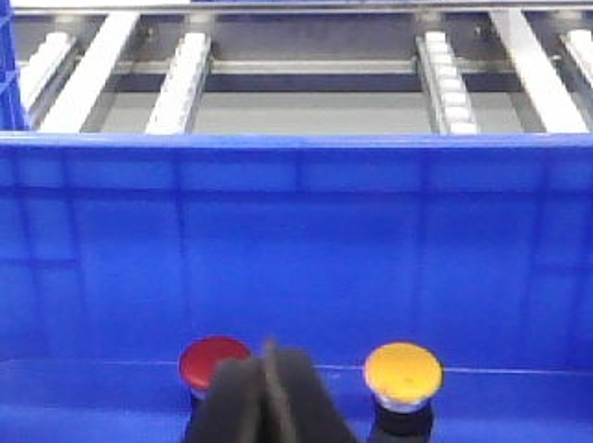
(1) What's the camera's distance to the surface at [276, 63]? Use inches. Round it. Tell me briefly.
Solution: Measured from the camera, the surface at [276, 63] is 46 inches away.
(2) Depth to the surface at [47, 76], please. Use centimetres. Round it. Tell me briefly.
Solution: The surface at [47, 76] appears at a camera distance of 102 centimetres.
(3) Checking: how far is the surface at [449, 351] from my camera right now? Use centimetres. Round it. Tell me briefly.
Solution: The camera sees the surface at [449, 351] at a depth of 57 centimetres.
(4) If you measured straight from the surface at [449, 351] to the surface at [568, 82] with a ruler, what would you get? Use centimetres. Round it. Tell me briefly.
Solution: The Euclidean distance from the surface at [449, 351] to the surface at [568, 82] measures 65 centimetres.
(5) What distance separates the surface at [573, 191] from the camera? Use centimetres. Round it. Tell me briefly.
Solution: From the lens, the surface at [573, 191] is about 51 centimetres away.
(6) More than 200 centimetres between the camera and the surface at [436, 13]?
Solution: no
